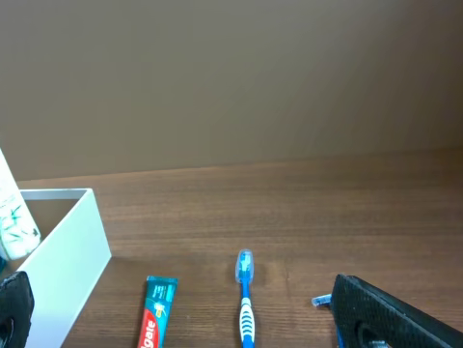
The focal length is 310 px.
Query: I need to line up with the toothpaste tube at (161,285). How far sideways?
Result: left: 1.3 in
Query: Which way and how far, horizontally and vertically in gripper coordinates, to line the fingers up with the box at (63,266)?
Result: left: 4.9 in, then down: 5.3 in
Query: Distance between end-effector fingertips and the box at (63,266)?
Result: approximately 9.7 in
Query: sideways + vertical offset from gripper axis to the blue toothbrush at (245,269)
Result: right: 2.3 in, then down: 6.3 in
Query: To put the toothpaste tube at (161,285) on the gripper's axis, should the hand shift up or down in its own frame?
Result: down
